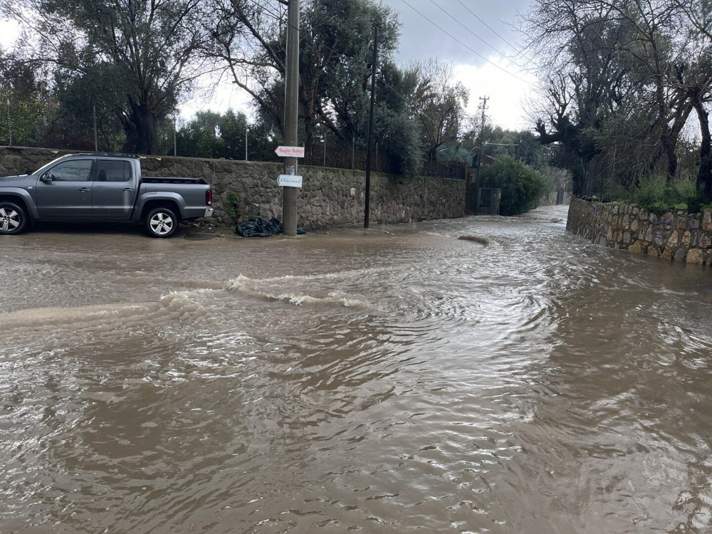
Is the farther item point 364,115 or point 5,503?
point 364,115

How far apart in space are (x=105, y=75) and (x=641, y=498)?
15570 millimetres

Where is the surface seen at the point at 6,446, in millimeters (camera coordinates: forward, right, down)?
(2803, -1878, 967)

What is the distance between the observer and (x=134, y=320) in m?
5.24

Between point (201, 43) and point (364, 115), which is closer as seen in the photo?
point (201, 43)

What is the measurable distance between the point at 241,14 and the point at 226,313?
52.9 feet

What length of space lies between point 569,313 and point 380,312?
242cm

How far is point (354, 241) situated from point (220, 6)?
33.7ft

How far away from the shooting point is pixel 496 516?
7.94 feet

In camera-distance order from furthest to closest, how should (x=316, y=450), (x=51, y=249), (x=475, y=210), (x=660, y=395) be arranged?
(x=475, y=210), (x=51, y=249), (x=660, y=395), (x=316, y=450)

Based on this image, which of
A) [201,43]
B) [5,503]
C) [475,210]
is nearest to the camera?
[5,503]

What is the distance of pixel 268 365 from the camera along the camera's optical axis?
4168 millimetres

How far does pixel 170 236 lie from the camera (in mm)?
12438

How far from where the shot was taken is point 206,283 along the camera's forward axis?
23.8 feet

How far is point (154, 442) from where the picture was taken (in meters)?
2.92

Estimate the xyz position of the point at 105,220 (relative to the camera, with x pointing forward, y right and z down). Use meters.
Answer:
(11.60, -5.59, -1.04)

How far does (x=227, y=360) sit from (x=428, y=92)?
1374 inches

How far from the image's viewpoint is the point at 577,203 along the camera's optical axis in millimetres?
22953

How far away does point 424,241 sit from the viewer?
49.8 feet

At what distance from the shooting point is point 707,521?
246cm

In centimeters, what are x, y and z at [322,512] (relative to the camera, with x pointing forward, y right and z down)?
(238, -15, 112)

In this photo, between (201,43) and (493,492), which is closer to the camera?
(493,492)

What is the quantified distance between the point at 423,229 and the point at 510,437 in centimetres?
1826
